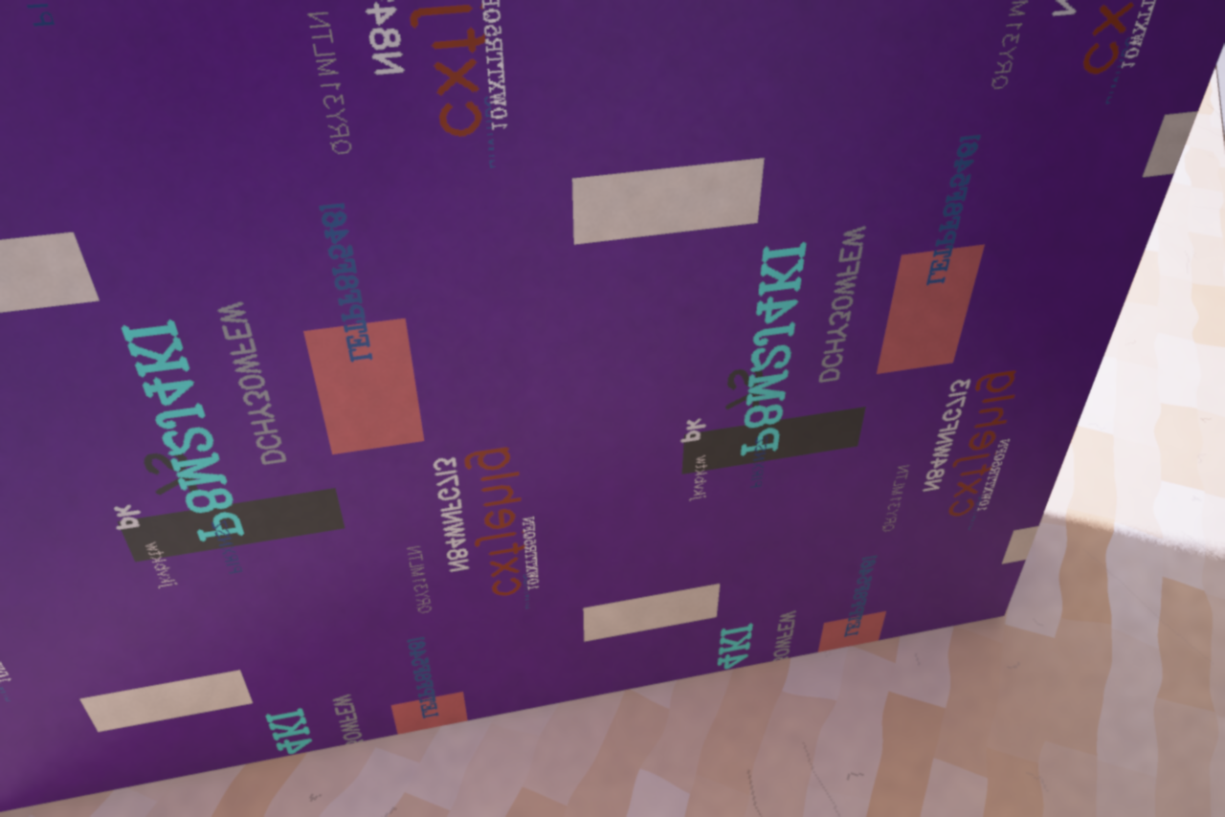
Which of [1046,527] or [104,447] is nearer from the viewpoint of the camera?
[104,447]

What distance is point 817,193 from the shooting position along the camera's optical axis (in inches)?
7.97

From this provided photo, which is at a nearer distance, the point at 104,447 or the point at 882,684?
the point at 104,447

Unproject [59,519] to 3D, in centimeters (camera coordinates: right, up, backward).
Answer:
(-11.2, -2.3, -21.1)

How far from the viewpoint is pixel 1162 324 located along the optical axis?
0.43 metres

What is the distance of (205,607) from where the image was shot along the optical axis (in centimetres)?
23.6

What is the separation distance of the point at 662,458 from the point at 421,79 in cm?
10.4

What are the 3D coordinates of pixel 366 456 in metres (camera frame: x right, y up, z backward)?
(-0.052, -0.010, -0.219)

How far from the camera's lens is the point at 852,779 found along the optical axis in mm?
274

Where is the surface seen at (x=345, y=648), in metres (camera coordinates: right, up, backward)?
(-0.066, -0.059, -0.256)

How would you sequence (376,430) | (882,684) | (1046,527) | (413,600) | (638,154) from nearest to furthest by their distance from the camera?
(638,154) → (376,430) → (413,600) → (882,684) → (1046,527)

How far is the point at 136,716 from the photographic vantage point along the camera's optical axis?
0.834ft

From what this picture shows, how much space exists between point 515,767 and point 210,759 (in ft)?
0.26

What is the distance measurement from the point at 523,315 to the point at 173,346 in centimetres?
6.5

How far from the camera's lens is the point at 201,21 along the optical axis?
0.16 m

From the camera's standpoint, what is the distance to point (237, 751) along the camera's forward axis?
272 millimetres

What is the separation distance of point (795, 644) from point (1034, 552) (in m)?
0.09

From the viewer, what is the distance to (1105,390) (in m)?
0.40

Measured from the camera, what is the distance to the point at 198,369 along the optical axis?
0.644 ft

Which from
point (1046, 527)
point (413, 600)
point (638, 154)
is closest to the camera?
point (638, 154)

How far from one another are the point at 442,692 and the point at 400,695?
0.01 m

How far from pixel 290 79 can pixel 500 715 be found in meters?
0.19
